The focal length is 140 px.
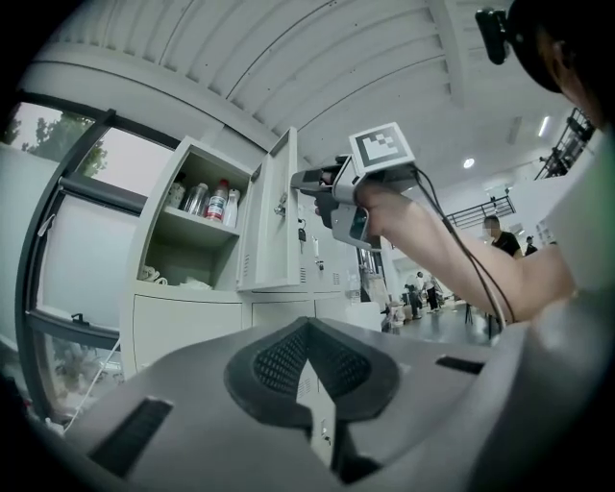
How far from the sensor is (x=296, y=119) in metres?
1.16

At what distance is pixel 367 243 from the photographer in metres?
0.17

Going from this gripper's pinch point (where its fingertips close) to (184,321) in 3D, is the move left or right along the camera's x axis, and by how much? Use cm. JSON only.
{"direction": "left", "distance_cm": 28.3}

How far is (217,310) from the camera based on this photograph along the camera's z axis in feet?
1.03

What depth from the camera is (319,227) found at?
0.80 m

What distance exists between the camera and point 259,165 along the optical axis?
0.47 meters

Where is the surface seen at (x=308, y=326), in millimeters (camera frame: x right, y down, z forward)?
(2, 60, 100)

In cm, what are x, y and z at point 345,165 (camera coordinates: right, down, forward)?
(4.8, -9.8, 16.2)

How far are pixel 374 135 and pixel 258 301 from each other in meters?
0.47

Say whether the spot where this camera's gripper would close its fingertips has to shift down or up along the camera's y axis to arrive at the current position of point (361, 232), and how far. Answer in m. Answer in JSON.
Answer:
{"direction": "up", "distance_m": 0.071}

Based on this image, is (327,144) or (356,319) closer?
(356,319)

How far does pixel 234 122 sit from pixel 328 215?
139.5 centimetres

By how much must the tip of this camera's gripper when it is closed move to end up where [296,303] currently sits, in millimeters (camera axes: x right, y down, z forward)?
(-46, 163, 416)

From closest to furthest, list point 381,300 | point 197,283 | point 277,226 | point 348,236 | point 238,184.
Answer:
point 348,236 < point 277,226 < point 197,283 < point 238,184 < point 381,300

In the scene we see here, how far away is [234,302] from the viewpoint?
0.36 meters

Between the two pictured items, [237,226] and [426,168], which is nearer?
[237,226]

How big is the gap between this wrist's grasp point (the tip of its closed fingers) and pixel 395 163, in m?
0.17

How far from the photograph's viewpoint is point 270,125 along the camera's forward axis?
1200mm

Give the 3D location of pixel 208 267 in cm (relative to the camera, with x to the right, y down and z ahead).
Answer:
(-50.2, 11.2, 65.9)

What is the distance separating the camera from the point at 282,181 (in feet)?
1.07

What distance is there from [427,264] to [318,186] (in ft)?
0.60

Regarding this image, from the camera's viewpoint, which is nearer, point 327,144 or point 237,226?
point 237,226

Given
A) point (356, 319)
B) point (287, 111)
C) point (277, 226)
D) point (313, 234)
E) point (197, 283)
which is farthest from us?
point (287, 111)

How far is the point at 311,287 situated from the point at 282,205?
437mm

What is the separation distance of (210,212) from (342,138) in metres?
1.56

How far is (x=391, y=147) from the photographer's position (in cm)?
13.4

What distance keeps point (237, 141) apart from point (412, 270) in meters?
6.98
